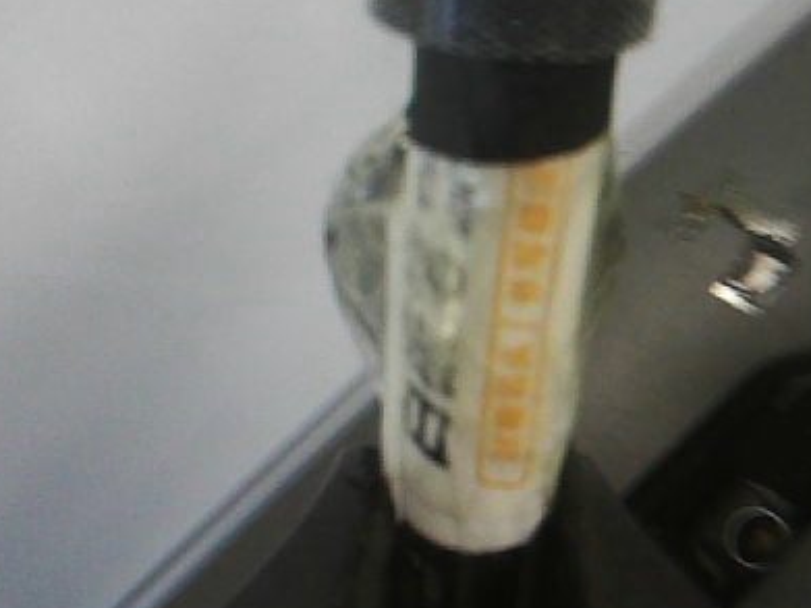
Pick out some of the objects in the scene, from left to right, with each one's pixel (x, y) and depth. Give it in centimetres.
black plastic part: [467, 108], 7.3 cm
small metal part: [768, 260], 100.9 cm

